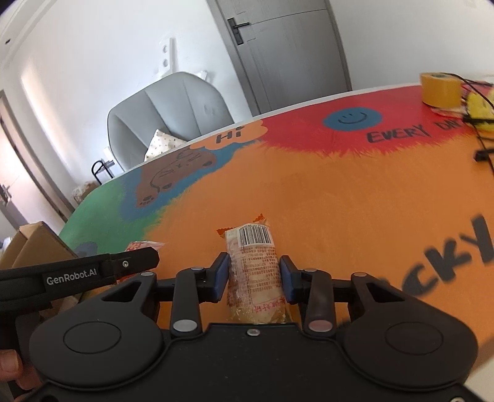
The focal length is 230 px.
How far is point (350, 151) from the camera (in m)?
0.252
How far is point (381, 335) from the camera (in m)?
0.047
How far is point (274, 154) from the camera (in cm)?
30.2
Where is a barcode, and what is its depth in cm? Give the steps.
Location: (249, 233)
Edges: (238, 235), (269, 233)
Apparent span = sqrt((269 - 238)^2 + (235 - 233)^2) = 31 px
Real span: about 2.0 cm
Distance from the camera = focal length * real span / apparent span = 230 * 2.0 / 31 = 14.8 cm
